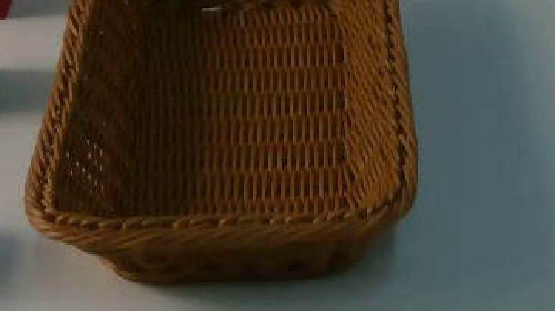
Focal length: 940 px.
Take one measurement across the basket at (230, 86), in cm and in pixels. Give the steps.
Actual size ≈ 19.7 cm
Opposite edges: (47, 104), (411, 91)
Apparent size = √((411 - 47)² + (104 - 91)²) = 364 px
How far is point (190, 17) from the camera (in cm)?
66.9
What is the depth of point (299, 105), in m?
0.599
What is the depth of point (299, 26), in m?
0.655
